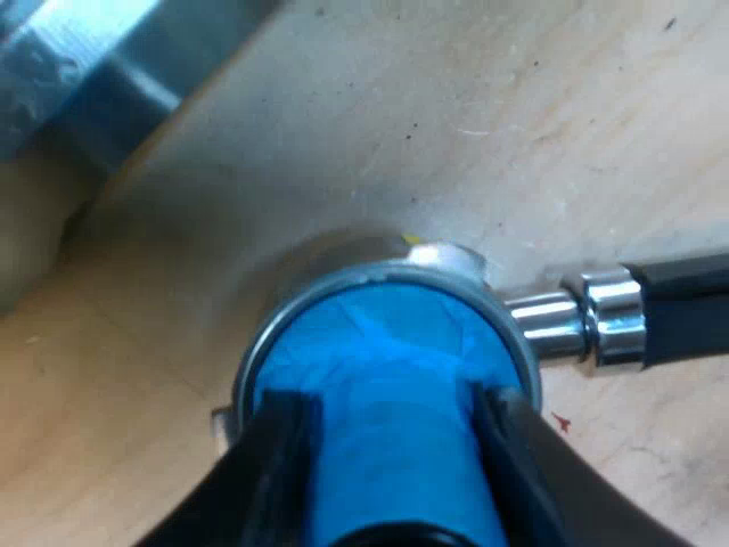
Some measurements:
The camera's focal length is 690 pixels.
depth reading for pixel column 281, row 169 ... 16.5 cm
pixel column 336, row 403 or pixel column 83, row 205 in front ... pixel column 336, row 403
pixel column 313, row 474 distance from pixel column 83, row 205 ... 10.0 cm
closer one (pixel column 313, row 474, pixel column 681, row 340) ... pixel column 313, row 474
pixel column 671, row 125 depth ... 17.6 cm
dist pixel column 681, row 340 to pixel column 10, row 337 ... 15.2 cm
